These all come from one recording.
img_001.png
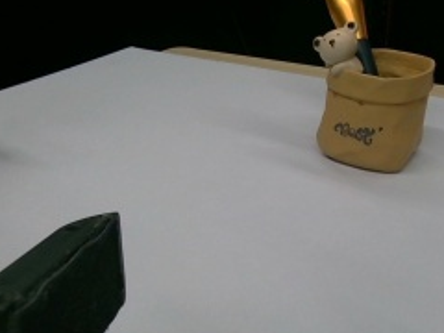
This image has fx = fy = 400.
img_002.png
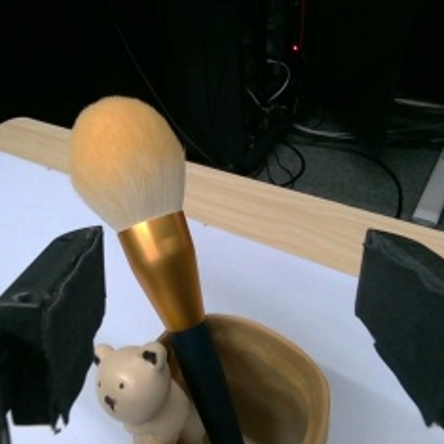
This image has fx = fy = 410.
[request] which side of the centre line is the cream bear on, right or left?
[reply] left
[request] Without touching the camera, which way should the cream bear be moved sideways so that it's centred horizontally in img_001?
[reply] left
